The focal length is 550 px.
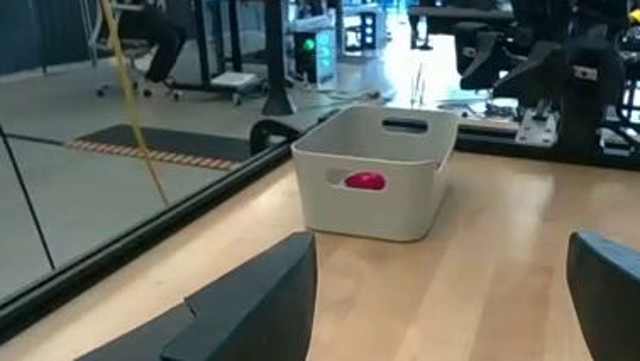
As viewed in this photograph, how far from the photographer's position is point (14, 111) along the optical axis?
4.706m

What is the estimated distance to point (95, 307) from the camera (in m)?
0.442

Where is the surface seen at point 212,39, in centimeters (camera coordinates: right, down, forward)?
(-92.4, -123.9, 498.4)

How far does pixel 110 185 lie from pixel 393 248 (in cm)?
299.5

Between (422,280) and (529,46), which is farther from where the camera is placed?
(529,46)

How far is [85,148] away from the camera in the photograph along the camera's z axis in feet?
12.653

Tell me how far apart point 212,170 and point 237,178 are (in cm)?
267.9

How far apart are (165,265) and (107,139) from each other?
3676 mm

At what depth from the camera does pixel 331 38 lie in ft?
16.103

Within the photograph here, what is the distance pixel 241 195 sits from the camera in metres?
0.637

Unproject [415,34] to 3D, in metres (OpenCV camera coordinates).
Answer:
(0.258, -0.389, 1.438)

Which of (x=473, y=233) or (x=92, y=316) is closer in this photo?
(x=92, y=316)

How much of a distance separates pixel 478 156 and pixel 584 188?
0.520 feet

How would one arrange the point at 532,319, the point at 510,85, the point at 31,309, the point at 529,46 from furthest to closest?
1. the point at 529,46
2. the point at 510,85
3. the point at 31,309
4. the point at 532,319

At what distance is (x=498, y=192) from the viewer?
608mm

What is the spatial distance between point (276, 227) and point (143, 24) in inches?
169.45

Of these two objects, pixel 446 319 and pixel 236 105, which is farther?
pixel 236 105

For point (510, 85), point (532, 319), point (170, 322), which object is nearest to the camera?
point (170, 322)

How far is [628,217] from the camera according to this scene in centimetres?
52.7

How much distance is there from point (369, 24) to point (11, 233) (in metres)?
3.494

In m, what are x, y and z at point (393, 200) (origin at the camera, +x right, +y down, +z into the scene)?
(0.069, 0.019, 0.499)

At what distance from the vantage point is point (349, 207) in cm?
52.1

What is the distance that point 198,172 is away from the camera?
3.306 metres
